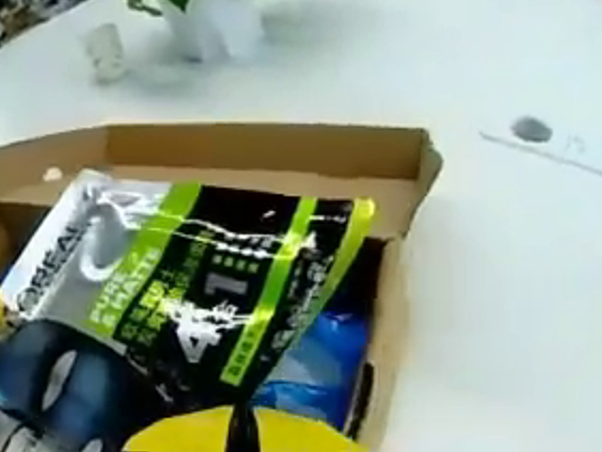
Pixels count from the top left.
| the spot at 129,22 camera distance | 95.9cm |
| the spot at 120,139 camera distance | 39.9cm |
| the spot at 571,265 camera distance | 26.5cm |
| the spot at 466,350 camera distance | 24.0cm |
